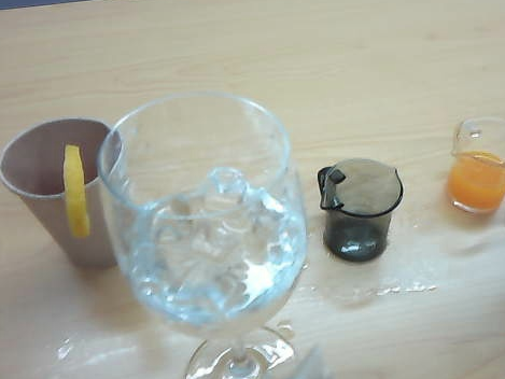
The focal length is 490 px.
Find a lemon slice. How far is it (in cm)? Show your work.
Position in the image: (74, 177)
Opposite edges: (69, 144), (80, 237)
Apparent span = √((80 − 69)² + (237 − 144)²) = 94 px
Real span ≈ 5.4 cm
Distance from the camera = focal length × real span / apparent span = 490 × 5.4 / 94 = 28.1 cm
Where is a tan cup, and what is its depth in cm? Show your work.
Position in the image: (31, 164)
Opposite edges: (52, 120), (58, 244)
Apparent span = √((58 − 52)² + (244 − 120)²) = 124 px
Real span ≈ 8.5 cm
Distance from the camera = focal length × real span / apparent span = 490 × 8.5 / 124 = 33.6 cm
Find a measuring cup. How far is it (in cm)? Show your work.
Position in the image: (361, 191)
Opposite edges: (358, 158), (367, 260)
Apparent span = √((367 − 358)² + (260 − 158)²) = 102 px
Real span ≈ 7.9 cm
Distance from the camera = focal length × real span / apparent span = 490 × 7.9 / 102 = 38.0 cm
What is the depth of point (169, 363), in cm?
32.3
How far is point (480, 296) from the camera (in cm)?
36.5
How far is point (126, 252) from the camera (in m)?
0.185
